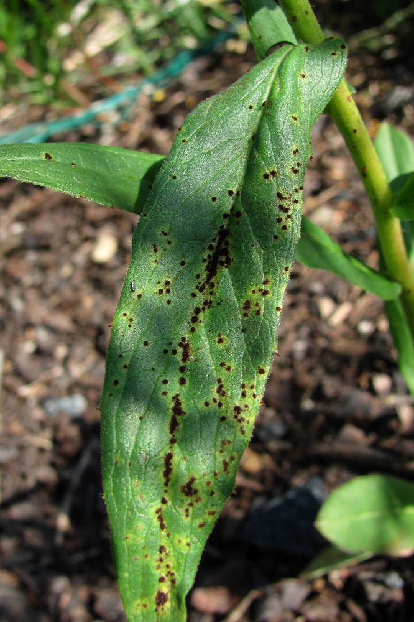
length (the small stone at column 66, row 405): 1.9 centimeters
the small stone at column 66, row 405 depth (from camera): 34.3 centimeters
